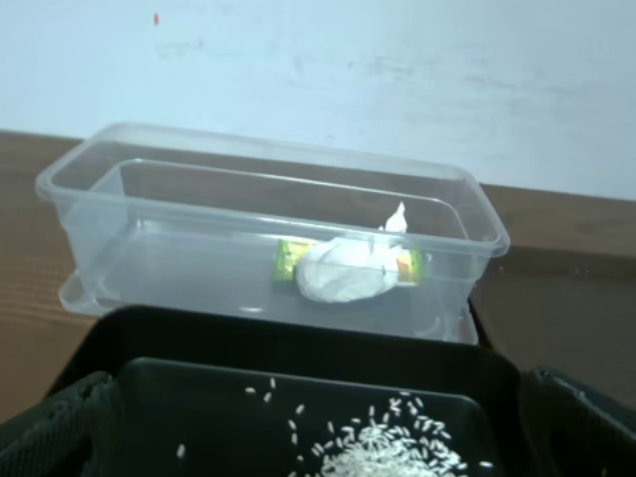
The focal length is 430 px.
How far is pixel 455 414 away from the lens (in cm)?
28.4

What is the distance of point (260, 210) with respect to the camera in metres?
0.416

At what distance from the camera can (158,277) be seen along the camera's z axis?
31.5 cm

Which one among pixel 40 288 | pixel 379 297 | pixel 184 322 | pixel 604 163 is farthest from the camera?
pixel 604 163

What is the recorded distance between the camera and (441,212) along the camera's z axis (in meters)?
0.395

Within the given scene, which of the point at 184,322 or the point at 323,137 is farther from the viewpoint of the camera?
the point at 323,137

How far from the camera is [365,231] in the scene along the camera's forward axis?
274 mm

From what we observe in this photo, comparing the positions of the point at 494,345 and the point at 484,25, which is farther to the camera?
the point at 484,25

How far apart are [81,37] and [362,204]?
0.422 m

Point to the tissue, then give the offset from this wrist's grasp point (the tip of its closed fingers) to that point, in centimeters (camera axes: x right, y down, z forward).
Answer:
(341, 270), offset (1.7, -1.2, 20.4)

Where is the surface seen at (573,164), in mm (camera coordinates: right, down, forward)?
(362, -105, 607)

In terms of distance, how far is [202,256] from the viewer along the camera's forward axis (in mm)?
298

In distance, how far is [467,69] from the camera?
0.538 metres

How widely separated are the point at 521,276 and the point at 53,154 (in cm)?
58.0

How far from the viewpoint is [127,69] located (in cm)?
54.8

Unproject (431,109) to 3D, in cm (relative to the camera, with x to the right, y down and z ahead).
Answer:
(14.9, -17.0, 56.6)

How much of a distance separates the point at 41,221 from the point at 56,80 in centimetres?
24.4

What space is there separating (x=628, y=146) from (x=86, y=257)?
0.676 metres

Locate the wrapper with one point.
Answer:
[285, 259]
